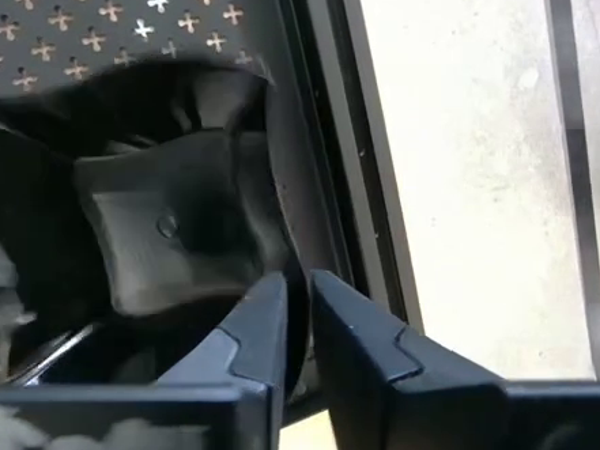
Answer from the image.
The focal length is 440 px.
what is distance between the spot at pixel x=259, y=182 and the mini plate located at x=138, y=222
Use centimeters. Straight line: 4.4 centimeters.
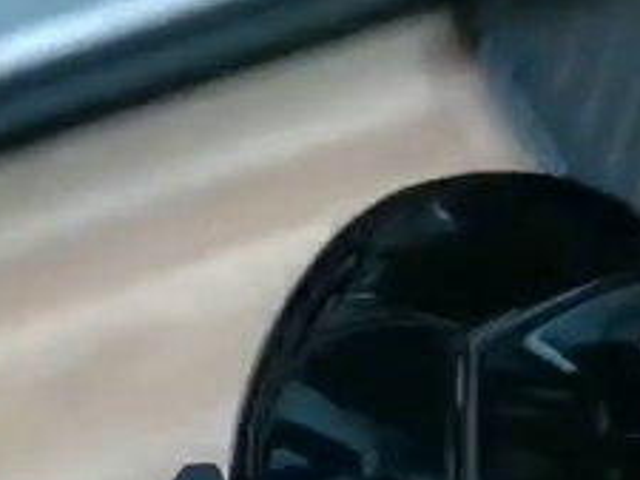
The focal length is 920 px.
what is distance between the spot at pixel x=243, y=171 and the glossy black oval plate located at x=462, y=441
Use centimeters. Straight line: 17.0 centimeters.
